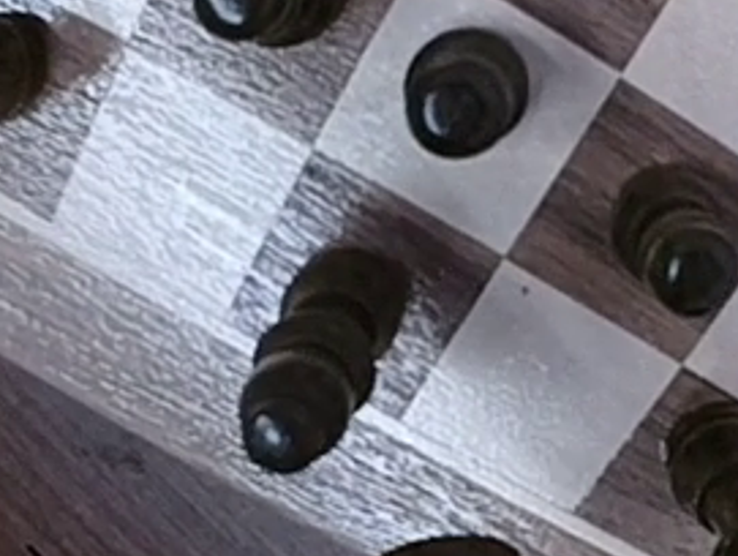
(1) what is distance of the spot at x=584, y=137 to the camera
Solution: 12 cm
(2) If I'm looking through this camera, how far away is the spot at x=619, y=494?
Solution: 14 cm
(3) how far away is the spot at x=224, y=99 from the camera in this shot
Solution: 13 cm
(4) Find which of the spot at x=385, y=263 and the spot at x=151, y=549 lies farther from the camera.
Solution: The spot at x=151, y=549
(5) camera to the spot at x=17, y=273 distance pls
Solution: 14 cm
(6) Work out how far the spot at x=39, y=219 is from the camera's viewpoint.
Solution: 14 cm
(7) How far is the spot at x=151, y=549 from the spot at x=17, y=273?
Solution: 7 cm
